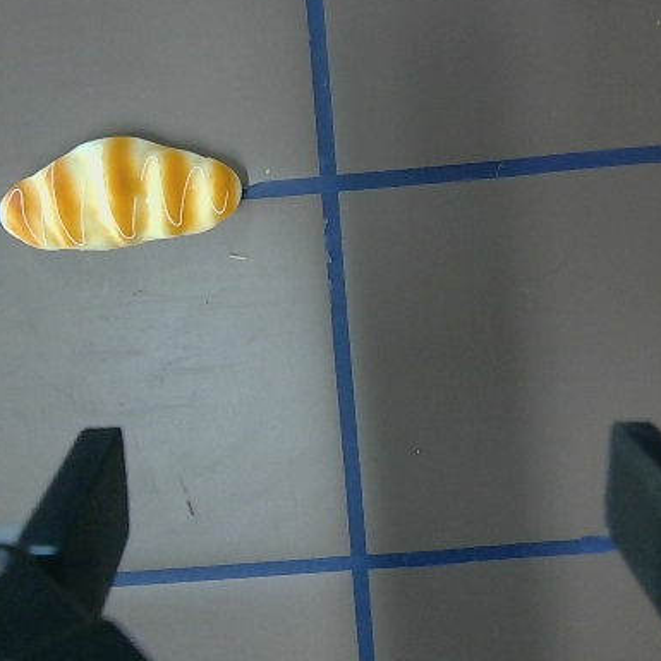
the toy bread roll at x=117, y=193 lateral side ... left
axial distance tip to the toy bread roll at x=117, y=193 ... 28.9 cm
